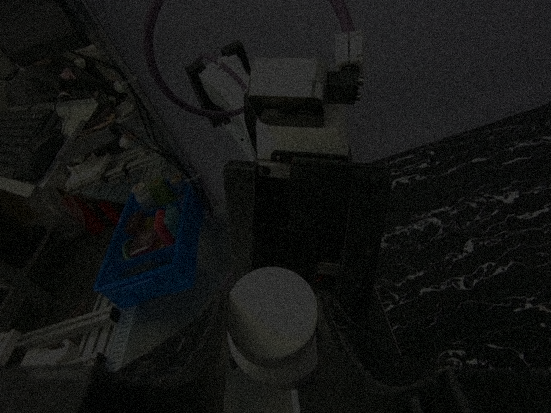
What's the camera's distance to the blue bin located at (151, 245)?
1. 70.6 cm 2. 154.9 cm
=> 1
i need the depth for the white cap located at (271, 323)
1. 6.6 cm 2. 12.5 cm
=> 2
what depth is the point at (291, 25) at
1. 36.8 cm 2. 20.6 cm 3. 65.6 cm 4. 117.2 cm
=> 3
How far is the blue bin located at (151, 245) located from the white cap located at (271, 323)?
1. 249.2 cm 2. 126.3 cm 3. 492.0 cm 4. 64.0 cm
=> 4
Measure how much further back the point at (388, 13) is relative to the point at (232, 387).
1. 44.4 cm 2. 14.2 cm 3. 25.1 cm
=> 2
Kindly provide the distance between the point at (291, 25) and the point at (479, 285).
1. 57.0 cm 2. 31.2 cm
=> 1
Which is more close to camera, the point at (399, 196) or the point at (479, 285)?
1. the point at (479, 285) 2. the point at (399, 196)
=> 1
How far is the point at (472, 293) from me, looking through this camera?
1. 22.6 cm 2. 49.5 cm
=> 2
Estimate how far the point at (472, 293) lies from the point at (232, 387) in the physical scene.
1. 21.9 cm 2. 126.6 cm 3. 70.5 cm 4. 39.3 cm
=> 4
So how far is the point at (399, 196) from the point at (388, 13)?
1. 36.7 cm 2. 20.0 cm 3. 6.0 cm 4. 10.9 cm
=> 1
